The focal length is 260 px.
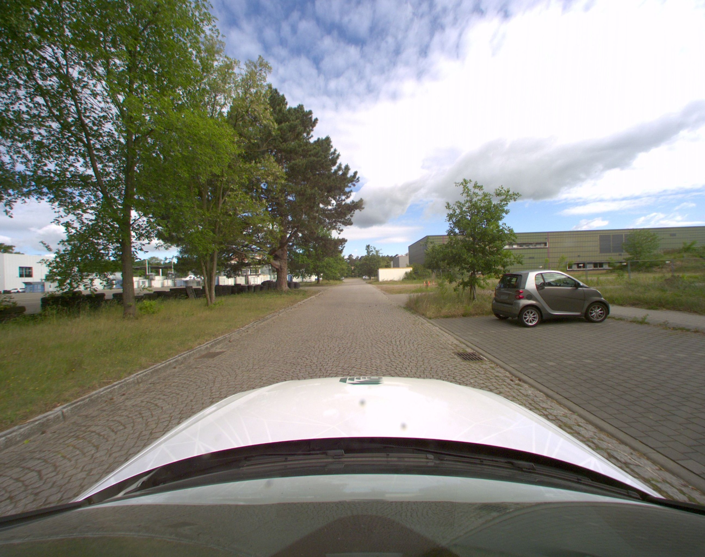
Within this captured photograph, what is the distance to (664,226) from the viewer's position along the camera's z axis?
62.9 m

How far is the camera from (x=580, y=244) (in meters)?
62.7

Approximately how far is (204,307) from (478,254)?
1285 centimetres

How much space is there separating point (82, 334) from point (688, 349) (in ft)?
42.3

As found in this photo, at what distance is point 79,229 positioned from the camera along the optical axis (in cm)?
962

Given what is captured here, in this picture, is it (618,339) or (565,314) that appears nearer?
(618,339)

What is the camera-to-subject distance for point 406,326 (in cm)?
811

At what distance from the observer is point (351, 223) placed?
25773 mm

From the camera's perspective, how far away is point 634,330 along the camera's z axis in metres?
6.14

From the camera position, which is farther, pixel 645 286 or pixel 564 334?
pixel 645 286

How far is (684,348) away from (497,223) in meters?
7.63

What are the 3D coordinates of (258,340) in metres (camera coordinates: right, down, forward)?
(-2.60, 1.65, 6.92)

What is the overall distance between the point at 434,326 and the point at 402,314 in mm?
2407

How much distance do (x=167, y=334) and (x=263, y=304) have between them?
6.39m

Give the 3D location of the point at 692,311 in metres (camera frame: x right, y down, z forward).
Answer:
(9.78, 0.98, 7.69)

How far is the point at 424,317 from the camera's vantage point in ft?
32.2

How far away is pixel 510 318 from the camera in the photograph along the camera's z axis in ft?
27.4

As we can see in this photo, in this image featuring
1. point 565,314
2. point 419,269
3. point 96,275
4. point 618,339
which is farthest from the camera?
point 419,269

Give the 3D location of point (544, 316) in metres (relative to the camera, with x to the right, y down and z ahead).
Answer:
(5.22, 1.10, 7.35)

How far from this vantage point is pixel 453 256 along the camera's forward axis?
11865 millimetres

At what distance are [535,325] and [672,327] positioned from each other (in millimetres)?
2677

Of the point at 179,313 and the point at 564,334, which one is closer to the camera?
the point at 564,334

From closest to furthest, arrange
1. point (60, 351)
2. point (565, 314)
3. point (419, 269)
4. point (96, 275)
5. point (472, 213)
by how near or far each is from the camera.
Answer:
point (60, 351) → point (565, 314) → point (96, 275) → point (472, 213) → point (419, 269)
